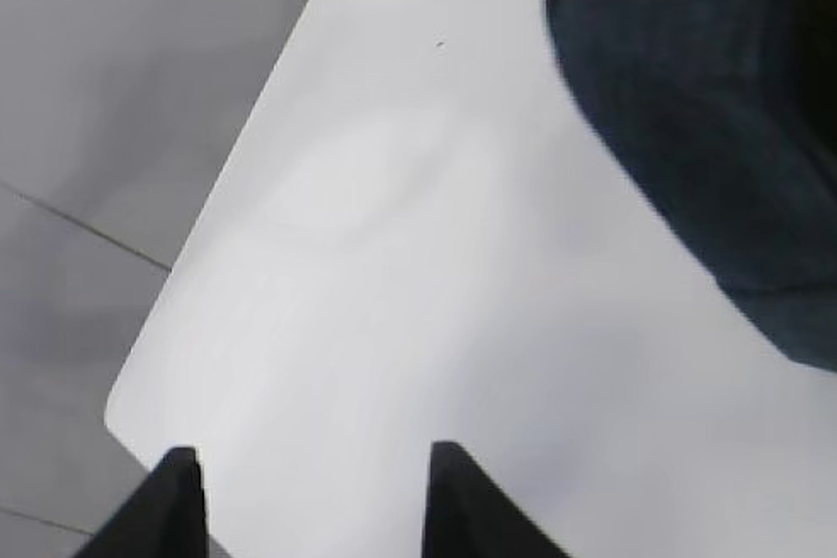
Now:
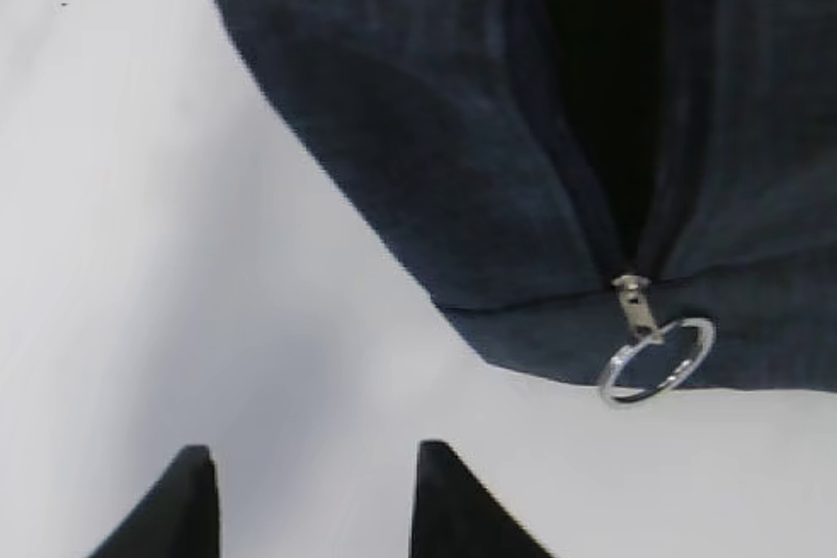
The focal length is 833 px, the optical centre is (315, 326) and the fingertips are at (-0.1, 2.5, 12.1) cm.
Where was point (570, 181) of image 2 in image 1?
[826, 174]
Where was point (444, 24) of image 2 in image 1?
[714, 55]
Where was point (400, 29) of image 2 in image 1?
[681, 60]
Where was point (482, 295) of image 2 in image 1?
[759, 276]
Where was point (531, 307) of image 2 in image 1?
[806, 291]
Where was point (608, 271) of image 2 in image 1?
out of view
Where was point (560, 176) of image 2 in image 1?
[817, 169]
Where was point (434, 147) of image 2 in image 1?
[710, 149]
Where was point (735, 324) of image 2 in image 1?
out of view
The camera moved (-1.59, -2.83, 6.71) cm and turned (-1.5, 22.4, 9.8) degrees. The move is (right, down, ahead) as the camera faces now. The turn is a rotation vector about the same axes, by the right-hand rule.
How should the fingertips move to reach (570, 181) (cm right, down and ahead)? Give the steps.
In image 1: (826, 174)
Lens distortion: small
With the camera's turn undone = (826, 174) rotated by (1.5, -22.4, -9.8) degrees = (422, 124)
Disparity in x = 422 - 570 = -148 px
Pixels from centre = 422 - 315 = 107 px
Depth = (focal length * move right - pixels from centre * move ahead) / disparity = (833 * (-1.59) - 107 * 6.71) / (-148) = (-1324.47 - 717.97) / (-148) = -2042.44 / (-148) = 13.8 cm
Right of the camera = (x - centre x) * depth / focal length = (570 - 315) * 13.8 / 833 = 4.2 cm
Down from the camera = (y - centre y) * depth / focal length = (181 - 326) * 13.8 / 833 = -2.4 cm
From the fingertips = (right, down, depth) - fingertips = (4.2, -2.4, 13.8) - (-0.1, 2.5, 12.1) = (4.3, -4.9, 1.7) cm
Between the fingers? no
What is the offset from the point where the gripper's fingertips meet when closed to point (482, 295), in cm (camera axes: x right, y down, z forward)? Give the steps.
In image 1: (759, 276)
Lens distortion: small
With the camera's turn undone = (759, 276) rotated by (1.5, -22.4, -9.8) degrees = (385, 220)
Disparity in x = 385 - 482 = -97 px
Pixels from centre = 385 - 315 = 70 px
Depth = (focal length * move right - pixels from centre * move ahead) / disparity = (833 * (-1.59) - 70 * 6.71) / (-97) = (-1324.47 - 469.7) / (-97) = -1794.17 / (-97) = 18.5 cm
Right of the camera = (x - centre x) * depth / focal length = (482 - 315) * 18.5 / 833 = 3.7 cm
Down from the camera = (y - centre y) * depth / focal length = (295 - 326) * 18.5 / 833 = -0.7 cm
From the fingertips = (right, down, depth) - fingertips = (3.7, -0.7, 18.5) - (-0.1, 2.5, 12.1) = (3.8, -3.2, 6.4) cm
Between the fingers? no
